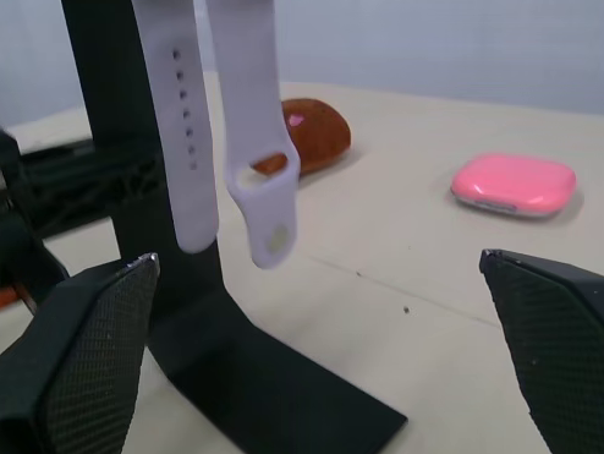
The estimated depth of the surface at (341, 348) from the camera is 23.7 cm.
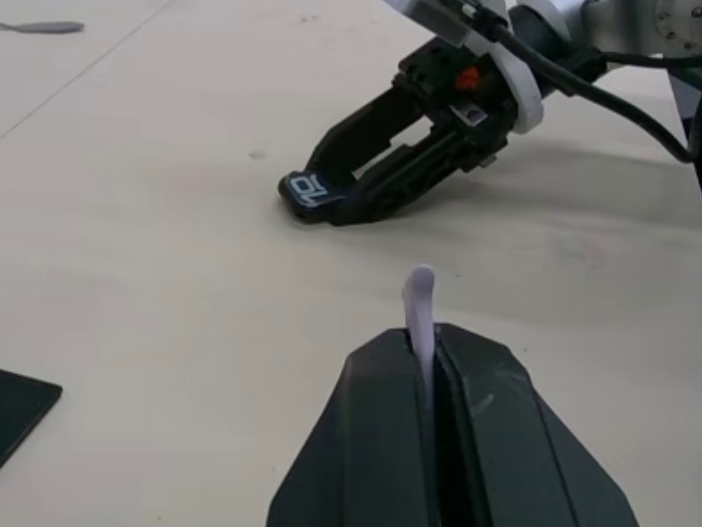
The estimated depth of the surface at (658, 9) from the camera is 33.4 cm.
